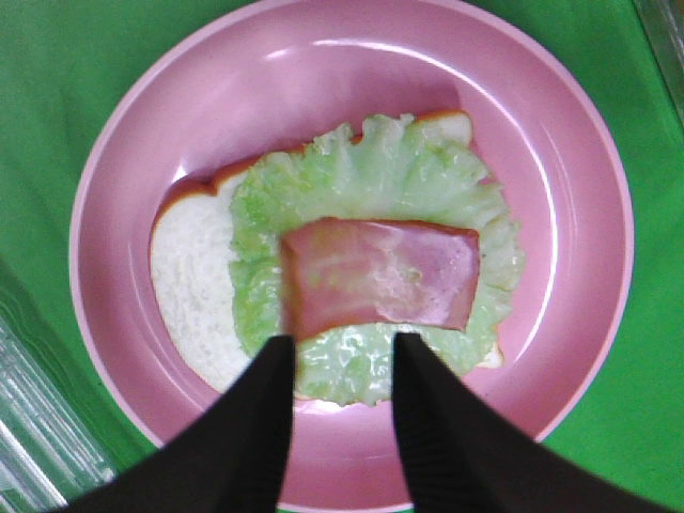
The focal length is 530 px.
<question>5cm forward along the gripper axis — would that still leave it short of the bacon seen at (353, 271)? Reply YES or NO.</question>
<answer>YES.</answer>
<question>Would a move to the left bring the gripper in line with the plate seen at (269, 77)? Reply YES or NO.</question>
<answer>YES.</answer>
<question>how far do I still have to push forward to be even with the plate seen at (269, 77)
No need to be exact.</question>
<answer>The plate seen at (269, 77) lies ahead of the gripper tips, along the gripper axis, by 0.10m.</answer>
